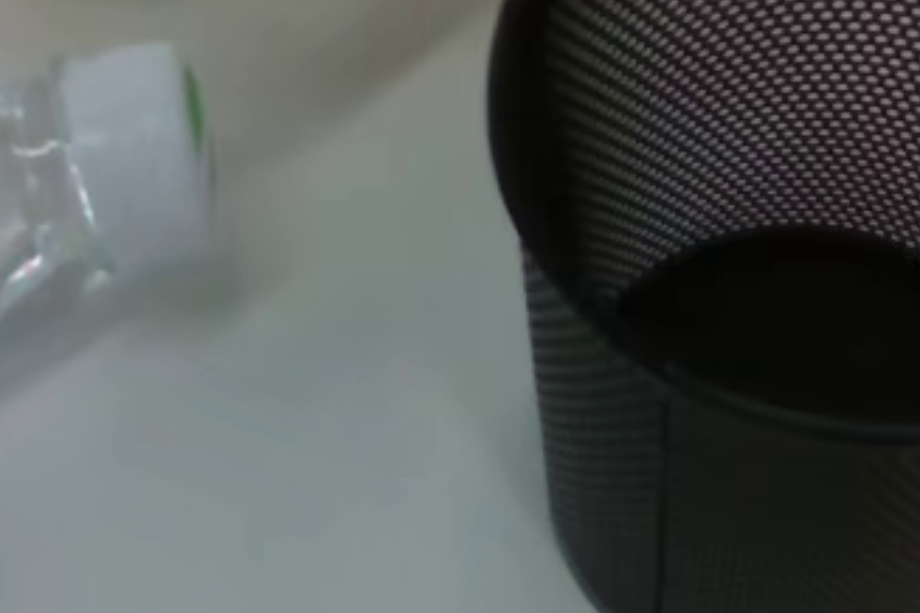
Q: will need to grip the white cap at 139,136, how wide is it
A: Best guess: 0.8 inches.
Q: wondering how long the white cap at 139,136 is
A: I'd say 1.3 inches.
